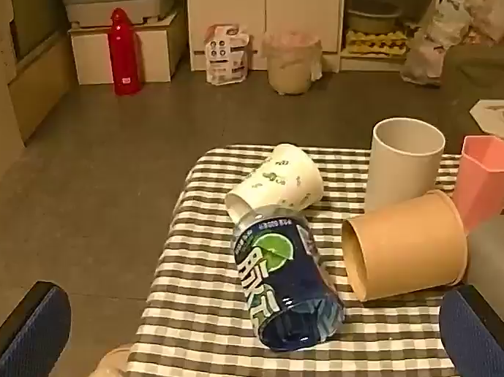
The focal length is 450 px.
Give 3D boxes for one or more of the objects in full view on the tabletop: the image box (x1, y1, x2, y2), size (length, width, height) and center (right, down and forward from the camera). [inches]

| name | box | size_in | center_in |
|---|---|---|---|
| blue plastic bottle | [233, 207, 345, 352] | [3.7, 2.6, 2.7] | [0.9, 3.0, 14.0] |
| brown paper cup | [342, 191, 467, 302] | [3.6, 2.8, 3.3] | [5.1, 2.2, 14.5] |

